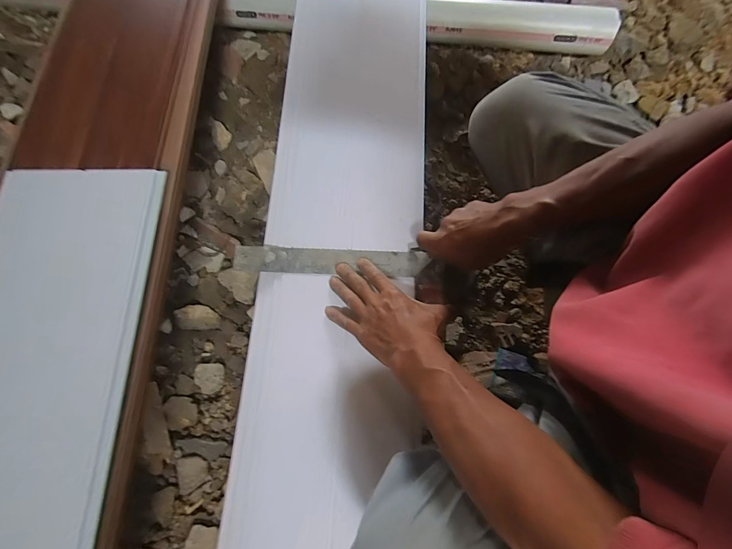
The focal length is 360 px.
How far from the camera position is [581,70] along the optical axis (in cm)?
74.3

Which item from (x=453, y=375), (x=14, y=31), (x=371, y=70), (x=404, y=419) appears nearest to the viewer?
(x=453, y=375)

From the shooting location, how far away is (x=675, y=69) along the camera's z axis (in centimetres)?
70.9

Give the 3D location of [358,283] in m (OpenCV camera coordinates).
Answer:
(-0.010, 0.012, 0.480)

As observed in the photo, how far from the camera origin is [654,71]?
710 millimetres

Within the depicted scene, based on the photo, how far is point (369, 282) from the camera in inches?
18.91

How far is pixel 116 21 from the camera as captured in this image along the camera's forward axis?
58.8cm

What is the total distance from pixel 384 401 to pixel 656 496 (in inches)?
11.40

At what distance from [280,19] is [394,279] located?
1.929 ft

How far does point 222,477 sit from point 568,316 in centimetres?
55.3

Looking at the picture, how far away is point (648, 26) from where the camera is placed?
727 mm

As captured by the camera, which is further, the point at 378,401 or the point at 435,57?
the point at 435,57

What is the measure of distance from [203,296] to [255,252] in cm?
17.9

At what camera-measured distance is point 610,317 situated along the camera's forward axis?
0.279 metres

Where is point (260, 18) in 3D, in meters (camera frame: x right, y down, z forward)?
(-0.211, -0.511, 0.712)

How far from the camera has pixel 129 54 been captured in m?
0.584

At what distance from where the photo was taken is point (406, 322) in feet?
1.340

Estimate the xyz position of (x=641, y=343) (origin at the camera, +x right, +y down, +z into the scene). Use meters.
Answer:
(0.188, 0.047, 0.243)

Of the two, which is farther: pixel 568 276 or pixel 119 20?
pixel 119 20

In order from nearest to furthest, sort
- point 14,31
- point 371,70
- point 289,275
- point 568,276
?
1. point 568,276
2. point 289,275
3. point 371,70
4. point 14,31

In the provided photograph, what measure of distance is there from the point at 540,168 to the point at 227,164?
56.0 centimetres

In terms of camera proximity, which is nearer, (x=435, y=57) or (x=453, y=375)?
(x=453, y=375)

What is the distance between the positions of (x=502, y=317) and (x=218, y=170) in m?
0.597
